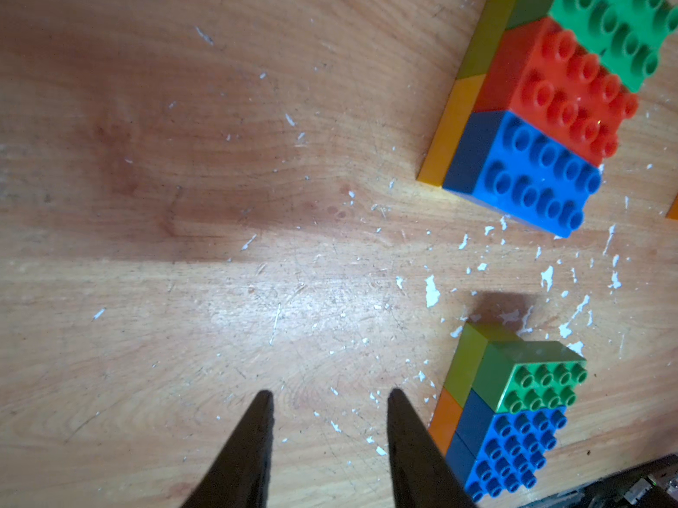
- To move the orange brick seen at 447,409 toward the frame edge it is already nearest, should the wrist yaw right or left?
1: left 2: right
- 1: left
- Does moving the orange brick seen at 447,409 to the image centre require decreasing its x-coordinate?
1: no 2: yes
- 2: yes
